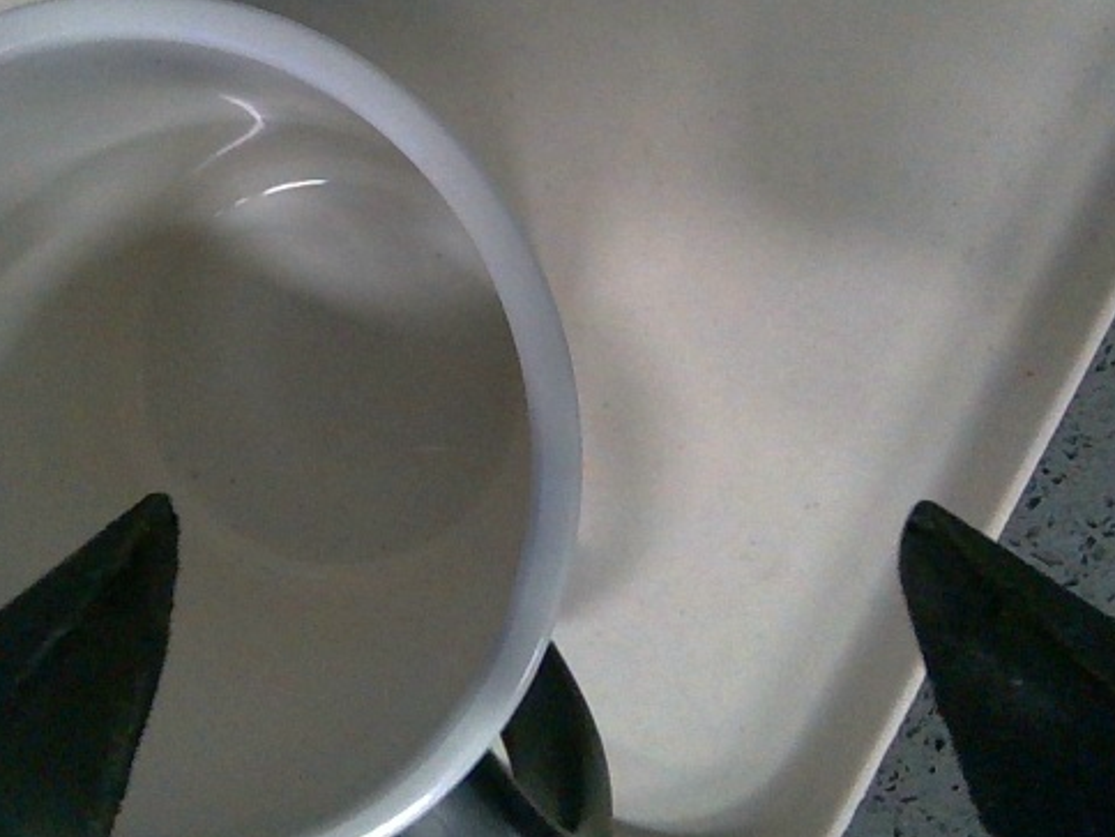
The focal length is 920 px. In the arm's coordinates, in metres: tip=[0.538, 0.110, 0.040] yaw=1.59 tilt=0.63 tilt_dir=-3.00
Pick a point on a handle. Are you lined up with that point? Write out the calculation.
Handle: pixel (544, 810)
Going straight down, the gripper lands at: (538, 525)
Error right in the image ≈ 0.001 m
Error up in the image ≈ -0.036 m
Image right, in the arm's axes = (cos(yaw), sin(yaw)) = (cos(1.59), sin(1.59)) = (-0.019, 1.000)
Image up, in the arm's axes = (-sin(yaw), cos(yaw)) = (-1.000, -0.019)
Move = error right * image right + error up * image up = 0.001 * (-0.019, 1.000) + (-0.036) * (-1.000, -0.019) = (0.036, 0.002) m
New position = tip + move = (0.538, 0.110) + (0.036, 0.002) = (0.574, 0.112) m
Length of the move = sqrt(0.036^2 + 0.002^2) = 0.036 m
Lined up (within 0.02 m)? 0.036 >= 0.02, so no
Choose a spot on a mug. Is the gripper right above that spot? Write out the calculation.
Mug: pixel (125, 245)
Going straight down, the gripper lands at: (538, 525)
Error right in the image ≈ -0.071 m
Error up in the image ≈ 0.040 m
Image right, in the arm's axes = (cos(yaw), sin(yaw)) = (cos(1.59), sin(1.59)) = (-0.019, 1.000)
Image up, in the arm's axes = (-sin(yaw), cos(yaw)) = (-1.000, -0.019)
Move = error right * image right + error up * image up = -0.071 * (-0.019, 1.000) + 0.040 * (-1.000, -0.019) = (-0.039, -0.072) m
New position = tip + move = (0.538, 0.110) + (-0.039, -0.072) = (0.499, 0.038) m
Length of the move = sqrt((-0.039)^2 + (-0.072)^2) = 0.082 m
Lined up (within 0.02 m)? 0.082 >= 0.02, so no
